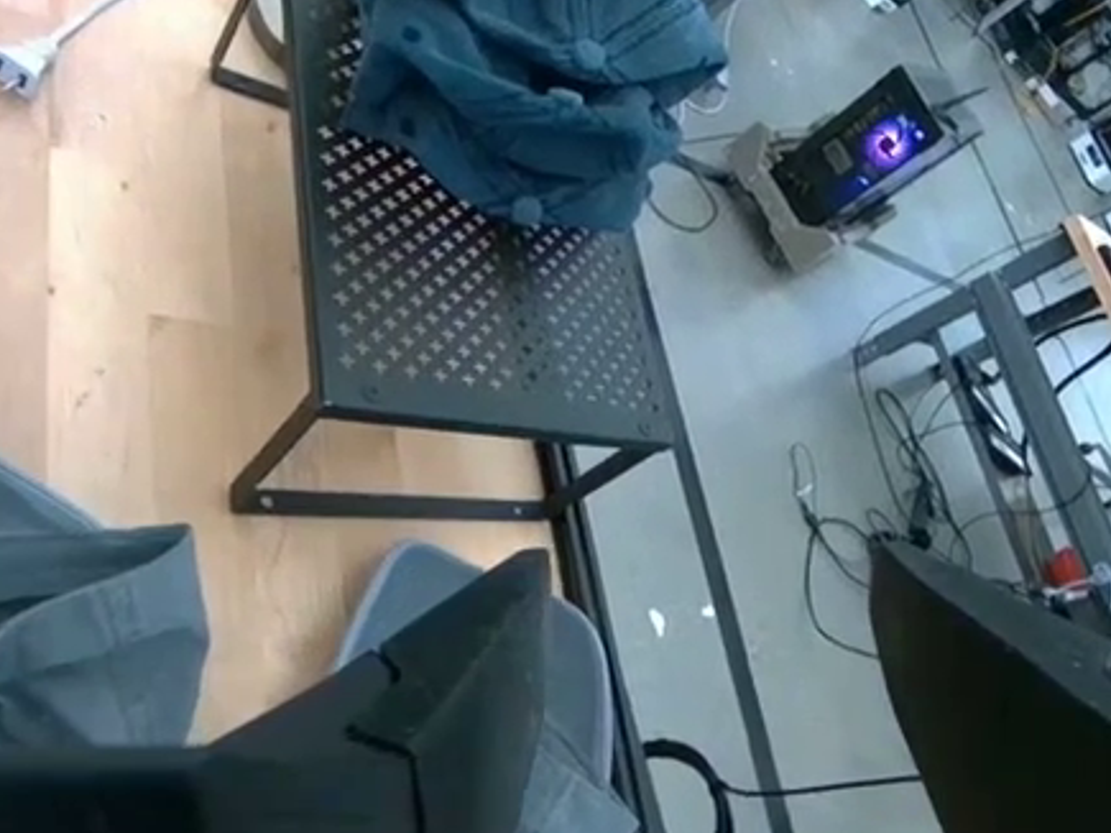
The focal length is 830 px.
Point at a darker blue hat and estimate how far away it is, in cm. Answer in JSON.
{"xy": [527, 77], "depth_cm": 39.5}
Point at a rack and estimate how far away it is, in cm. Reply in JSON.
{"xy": [476, 307], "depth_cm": 43.6}
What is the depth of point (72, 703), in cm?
33.6
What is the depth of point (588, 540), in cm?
57.9
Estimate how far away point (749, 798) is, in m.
1.747
